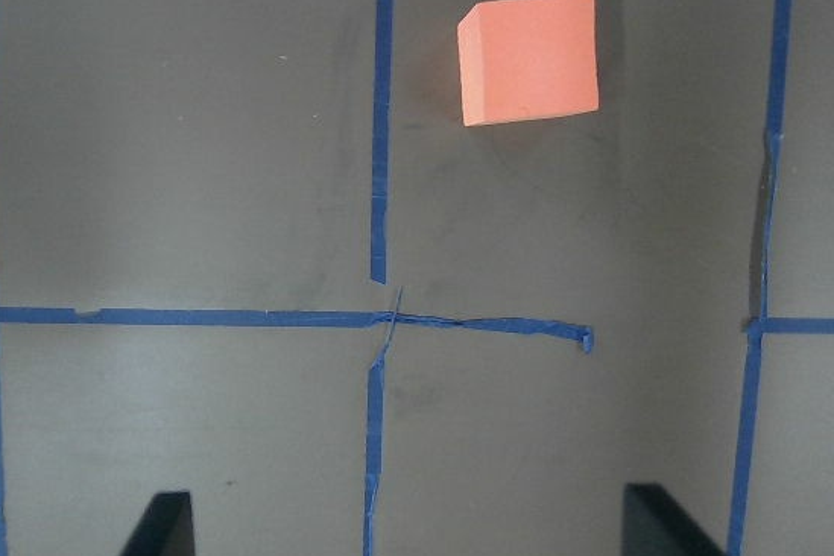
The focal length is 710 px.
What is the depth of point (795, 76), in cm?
42.2
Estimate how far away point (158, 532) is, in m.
0.127
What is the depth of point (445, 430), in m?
0.452
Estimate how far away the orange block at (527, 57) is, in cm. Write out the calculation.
Real span ~ 7.3 cm
Opposite edges: (461, 65), (594, 51)
Apparent span = sqrt((594 - 461)**2 + (65 - 51)**2) = 134 px
Distance from the camera = focal length * real span / apparent span = 710 * 7.3 / 134 = 38.7 cm
